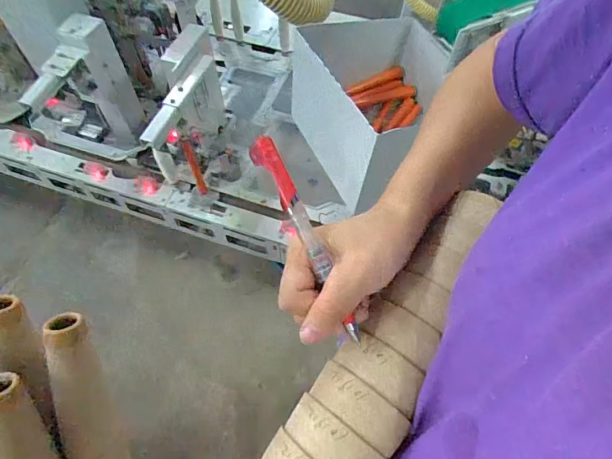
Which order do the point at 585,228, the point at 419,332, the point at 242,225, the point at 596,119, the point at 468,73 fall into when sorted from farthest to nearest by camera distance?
1. the point at 242,225
2. the point at 468,73
3. the point at 419,332
4. the point at 596,119
5. the point at 585,228

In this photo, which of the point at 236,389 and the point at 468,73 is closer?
the point at 468,73

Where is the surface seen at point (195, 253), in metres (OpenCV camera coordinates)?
(-0.386, 0.085, 1.442)

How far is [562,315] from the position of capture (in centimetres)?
17.6

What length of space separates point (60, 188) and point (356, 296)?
142.5 centimetres

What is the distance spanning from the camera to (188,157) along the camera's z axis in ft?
3.632

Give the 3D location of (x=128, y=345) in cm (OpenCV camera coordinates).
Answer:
(-54.8, 35.9, 127.5)

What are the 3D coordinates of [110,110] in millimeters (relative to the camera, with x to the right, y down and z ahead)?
(-631, -382, 1326)

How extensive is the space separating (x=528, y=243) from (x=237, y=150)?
3.640 ft

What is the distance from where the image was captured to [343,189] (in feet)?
3.644

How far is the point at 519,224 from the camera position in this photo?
0.216m

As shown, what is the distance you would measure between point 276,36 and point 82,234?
3.436 feet

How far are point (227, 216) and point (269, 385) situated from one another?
0.503 meters

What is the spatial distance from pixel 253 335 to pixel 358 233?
108.3cm

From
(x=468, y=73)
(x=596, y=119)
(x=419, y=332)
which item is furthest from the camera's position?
(x=468, y=73)

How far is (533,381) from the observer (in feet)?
0.593

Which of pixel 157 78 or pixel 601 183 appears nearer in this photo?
pixel 601 183

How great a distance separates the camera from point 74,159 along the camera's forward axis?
1291 mm

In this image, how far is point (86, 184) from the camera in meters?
1.284

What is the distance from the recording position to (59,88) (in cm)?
107.3

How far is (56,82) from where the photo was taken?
1056 mm

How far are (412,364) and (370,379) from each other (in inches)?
1.15

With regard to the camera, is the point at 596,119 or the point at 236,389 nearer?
the point at 596,119
